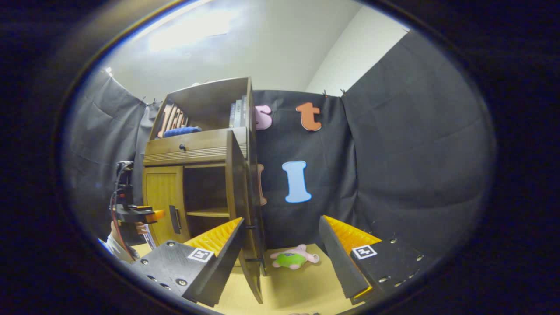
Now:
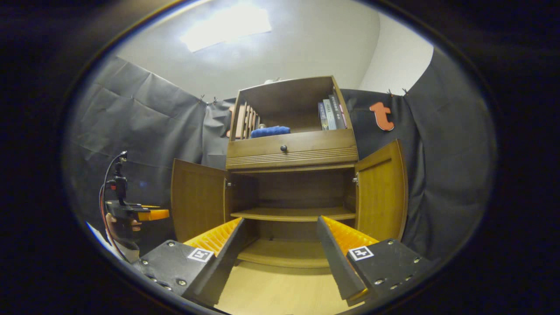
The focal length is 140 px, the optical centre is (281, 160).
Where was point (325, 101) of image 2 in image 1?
[238, 102]
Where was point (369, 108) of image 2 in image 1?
[295, 109]
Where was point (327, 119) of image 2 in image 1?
[235, 119]
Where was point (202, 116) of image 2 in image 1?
[140, 117]
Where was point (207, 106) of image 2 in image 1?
[147, 106]
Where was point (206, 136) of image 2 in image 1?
[141, 136]
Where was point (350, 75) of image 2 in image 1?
[298, 77]
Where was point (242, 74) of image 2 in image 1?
[190, 75]
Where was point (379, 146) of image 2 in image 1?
[302, 146]
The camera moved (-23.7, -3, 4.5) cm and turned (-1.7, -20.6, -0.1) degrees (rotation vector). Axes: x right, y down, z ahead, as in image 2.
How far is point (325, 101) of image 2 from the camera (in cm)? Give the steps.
Same point in image 1: (238, 102)
Lens distortion: too large to triangulate
Depth by eye ≈ 73.0 cm
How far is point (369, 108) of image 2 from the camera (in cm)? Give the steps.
Same point in image 1: (295, 109)
Lens distortion: too large to triangulate
Depth by eye ≈ 92.7 cm
